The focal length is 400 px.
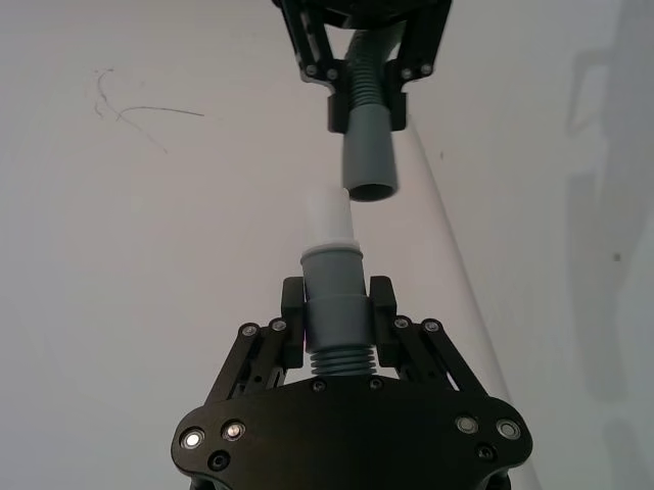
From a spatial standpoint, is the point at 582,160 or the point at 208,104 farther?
the point at 208,104

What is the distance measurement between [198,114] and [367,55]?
0.392 meters

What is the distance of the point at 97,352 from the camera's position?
0.386 metres

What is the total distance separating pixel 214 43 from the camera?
0.579 metres

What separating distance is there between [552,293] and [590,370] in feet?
0.215

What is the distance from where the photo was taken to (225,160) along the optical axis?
50.3 cm

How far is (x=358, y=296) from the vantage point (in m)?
0.153

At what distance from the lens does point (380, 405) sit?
109mm

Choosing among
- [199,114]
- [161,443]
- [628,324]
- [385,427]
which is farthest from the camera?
[199,114]

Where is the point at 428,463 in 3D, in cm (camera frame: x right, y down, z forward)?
(2.4, 5.0, 9.2)

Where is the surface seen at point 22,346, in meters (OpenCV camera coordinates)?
(-0.288, 0.095, 0.378)

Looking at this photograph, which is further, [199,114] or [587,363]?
[199,114]

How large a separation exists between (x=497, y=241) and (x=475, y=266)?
41 mm

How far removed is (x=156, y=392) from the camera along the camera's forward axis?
0.379m

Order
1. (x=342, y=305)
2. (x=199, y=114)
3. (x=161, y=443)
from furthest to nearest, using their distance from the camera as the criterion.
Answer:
(x=199, y=114)
(x=161, y=443)
(x=342, y=305)

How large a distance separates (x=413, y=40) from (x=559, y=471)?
321mm

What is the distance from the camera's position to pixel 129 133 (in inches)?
19.23

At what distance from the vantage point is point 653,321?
25.1cm

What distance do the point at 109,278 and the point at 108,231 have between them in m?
0.054

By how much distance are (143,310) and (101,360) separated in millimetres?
59

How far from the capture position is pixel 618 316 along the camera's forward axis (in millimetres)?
272

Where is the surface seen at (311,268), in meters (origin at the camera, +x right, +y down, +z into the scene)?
(-0.006, 0.009, 0.160)
